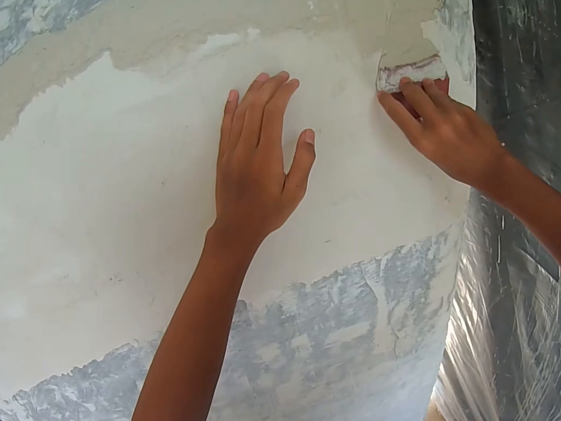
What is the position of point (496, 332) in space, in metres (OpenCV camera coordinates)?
(0.478, 0.260, 0.597)

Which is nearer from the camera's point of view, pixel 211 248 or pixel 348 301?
pixel 211 248

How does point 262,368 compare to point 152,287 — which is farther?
point 262,368

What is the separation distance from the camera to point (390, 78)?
34.8cm

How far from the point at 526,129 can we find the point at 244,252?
39.6 cm

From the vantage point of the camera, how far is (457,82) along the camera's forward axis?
0.37 m

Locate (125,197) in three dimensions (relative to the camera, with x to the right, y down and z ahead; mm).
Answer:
(-162, -18, 325)

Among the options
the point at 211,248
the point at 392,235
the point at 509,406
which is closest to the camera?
the point at 211,248

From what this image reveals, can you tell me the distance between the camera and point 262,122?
0.965 feet

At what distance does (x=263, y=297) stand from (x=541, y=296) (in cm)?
45.9

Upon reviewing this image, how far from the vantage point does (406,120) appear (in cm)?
30.9

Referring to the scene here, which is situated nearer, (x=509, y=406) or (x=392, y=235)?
(x=392, y=235)

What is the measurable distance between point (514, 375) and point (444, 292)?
35.6cm

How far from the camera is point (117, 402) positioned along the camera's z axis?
41.5 centimetres

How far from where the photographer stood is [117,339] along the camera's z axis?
38.0 cm

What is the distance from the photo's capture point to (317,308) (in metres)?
0.45

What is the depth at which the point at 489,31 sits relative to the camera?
1.123 feet

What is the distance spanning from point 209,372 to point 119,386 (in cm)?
22.5

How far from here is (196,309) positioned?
0.974ft

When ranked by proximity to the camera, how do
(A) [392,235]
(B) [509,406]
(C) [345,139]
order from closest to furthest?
1. (C) [345,139]
2. (A) [392,235]
3. (B) [509,406]

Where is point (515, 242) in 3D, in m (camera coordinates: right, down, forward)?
(0.388, 0.041, 0.459)

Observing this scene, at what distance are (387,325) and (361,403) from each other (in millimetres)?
216

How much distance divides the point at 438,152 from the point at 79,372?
53.3cm
